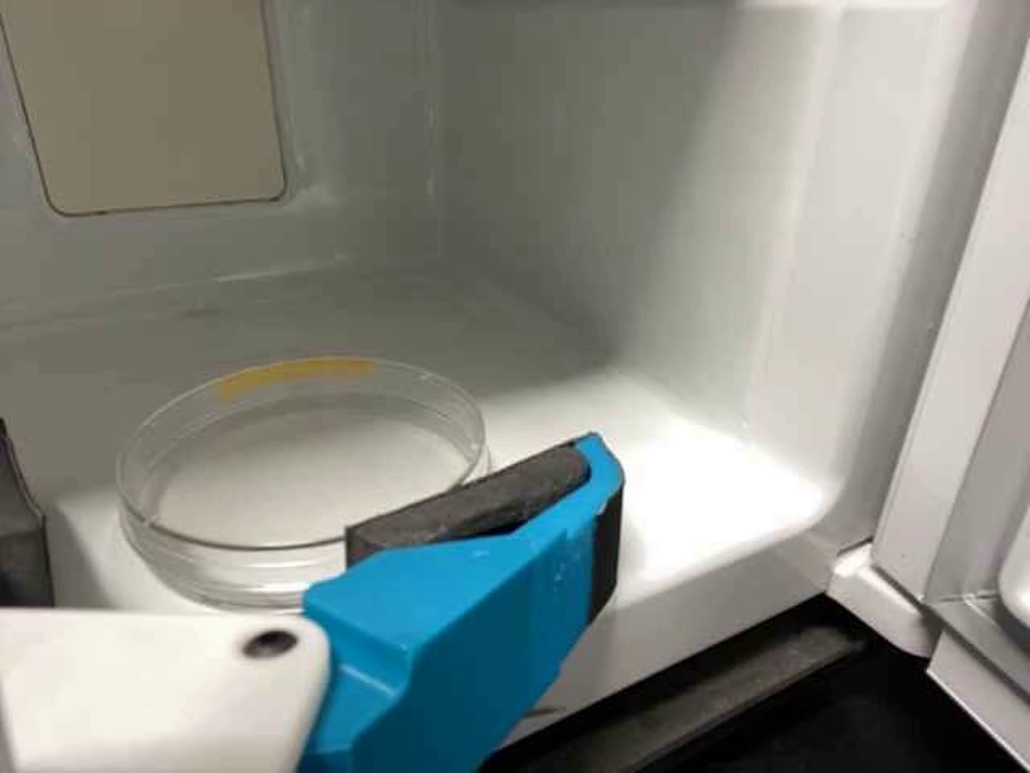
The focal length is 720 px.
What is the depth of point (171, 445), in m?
0.22
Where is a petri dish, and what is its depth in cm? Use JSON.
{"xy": [245, 479], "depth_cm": 21.3}
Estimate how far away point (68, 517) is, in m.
0.20
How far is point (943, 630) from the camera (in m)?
0.19
